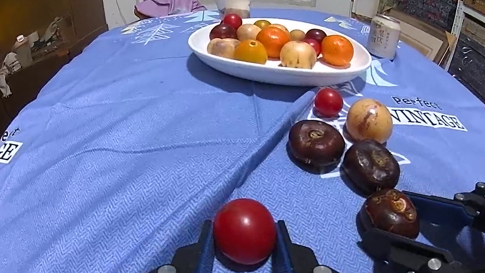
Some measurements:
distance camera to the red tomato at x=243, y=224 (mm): 104
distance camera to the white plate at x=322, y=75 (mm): 208
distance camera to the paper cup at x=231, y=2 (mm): 351
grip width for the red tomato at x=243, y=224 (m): 0.030
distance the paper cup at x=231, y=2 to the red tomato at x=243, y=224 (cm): 41.5
